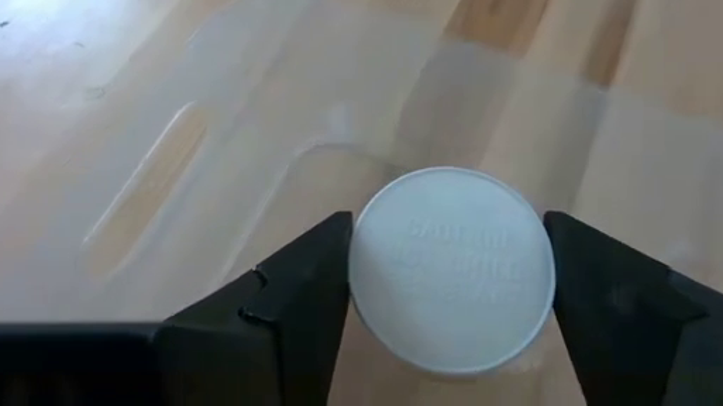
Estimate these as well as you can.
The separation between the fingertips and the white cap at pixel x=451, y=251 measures 1.5 centimeters.
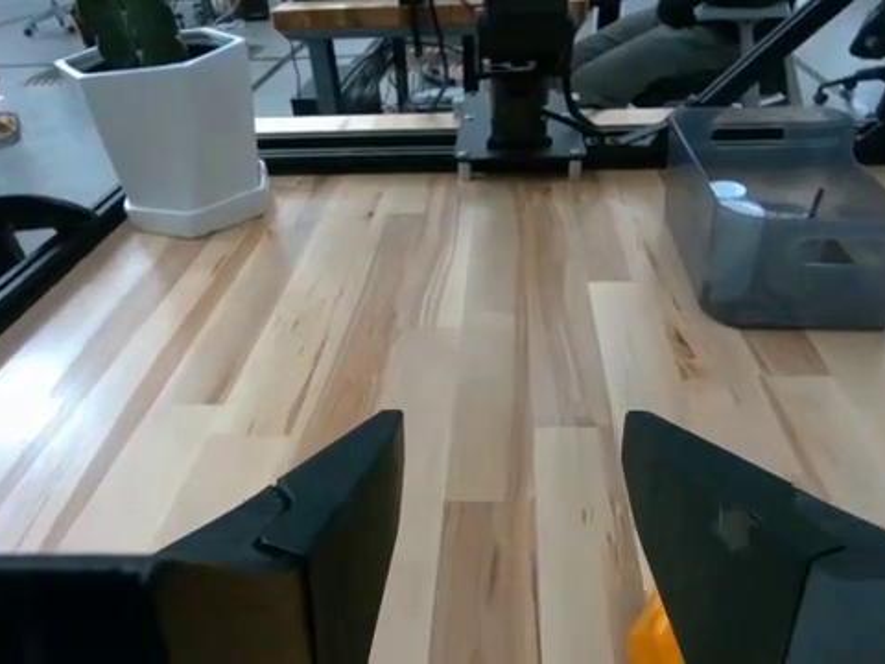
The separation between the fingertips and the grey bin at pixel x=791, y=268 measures 31.2 centimeters.
